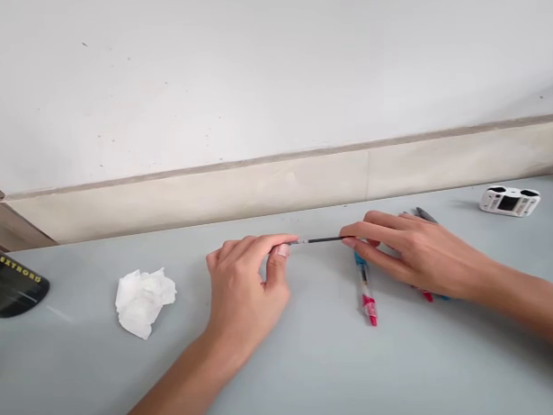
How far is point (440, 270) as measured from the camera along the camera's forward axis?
288 millimetres

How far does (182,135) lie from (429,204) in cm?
38.8

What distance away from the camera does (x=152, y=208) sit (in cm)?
48.8

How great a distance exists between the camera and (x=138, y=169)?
421 millimetres

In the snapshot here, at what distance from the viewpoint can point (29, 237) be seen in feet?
2.635

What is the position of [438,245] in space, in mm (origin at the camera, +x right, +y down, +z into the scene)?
(151, 46, 290)

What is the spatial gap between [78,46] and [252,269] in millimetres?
374

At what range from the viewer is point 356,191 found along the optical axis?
1.583ft

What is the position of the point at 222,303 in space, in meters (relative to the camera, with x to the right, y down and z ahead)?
(-0.053, 0.122, 0.286)

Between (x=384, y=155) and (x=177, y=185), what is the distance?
0.322 m

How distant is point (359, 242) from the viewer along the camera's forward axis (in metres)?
0.334

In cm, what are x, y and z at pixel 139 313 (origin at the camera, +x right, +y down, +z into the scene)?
(-16.2, 16.5, 34.0)

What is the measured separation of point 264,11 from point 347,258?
39.4 centimetres

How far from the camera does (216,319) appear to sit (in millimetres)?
285

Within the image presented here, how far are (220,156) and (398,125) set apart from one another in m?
0.258

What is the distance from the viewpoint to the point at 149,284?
37.4cm

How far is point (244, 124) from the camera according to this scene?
14.75 inches
